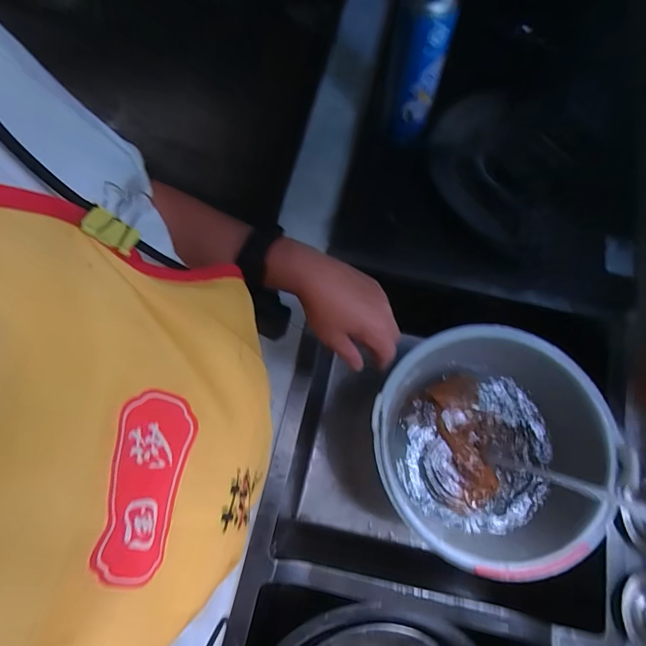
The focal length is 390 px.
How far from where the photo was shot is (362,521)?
0.63 m

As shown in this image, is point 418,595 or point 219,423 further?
point 418,595

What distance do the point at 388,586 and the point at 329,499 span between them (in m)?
0.21

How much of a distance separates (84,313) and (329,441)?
554 millimetres

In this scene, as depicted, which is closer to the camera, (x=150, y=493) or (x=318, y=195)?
(x=150, y=493)

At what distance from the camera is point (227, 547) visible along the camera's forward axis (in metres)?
0.24

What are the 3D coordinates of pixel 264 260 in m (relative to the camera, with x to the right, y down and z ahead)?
(-0.050, -0.055, 0.351)

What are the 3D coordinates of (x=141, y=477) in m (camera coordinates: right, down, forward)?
(-0.087, 0.075, 0.191)

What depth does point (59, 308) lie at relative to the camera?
0.16 m

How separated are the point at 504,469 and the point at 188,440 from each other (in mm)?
486

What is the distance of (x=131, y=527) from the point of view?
0.583 ft

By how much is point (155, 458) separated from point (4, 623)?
0.08 meters

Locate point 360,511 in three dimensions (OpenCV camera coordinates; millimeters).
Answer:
(63, 313, 635)

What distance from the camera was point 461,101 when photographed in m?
0.55

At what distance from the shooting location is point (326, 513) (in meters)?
0.63

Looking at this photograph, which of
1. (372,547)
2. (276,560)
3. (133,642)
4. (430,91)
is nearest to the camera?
(133,642)

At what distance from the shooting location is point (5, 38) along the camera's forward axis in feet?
0.67

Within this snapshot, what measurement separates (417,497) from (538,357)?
0.26 metres

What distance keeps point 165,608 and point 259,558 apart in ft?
0.86

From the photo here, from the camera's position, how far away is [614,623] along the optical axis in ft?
1.35

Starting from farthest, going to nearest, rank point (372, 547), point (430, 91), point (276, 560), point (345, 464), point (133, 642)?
point (345, 464)
point (372, 547)
point (430, 91)
point (276, 560)
point (133, 642)

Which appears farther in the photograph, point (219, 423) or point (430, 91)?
point (430, 91)

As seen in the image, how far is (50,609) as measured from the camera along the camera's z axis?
153mm
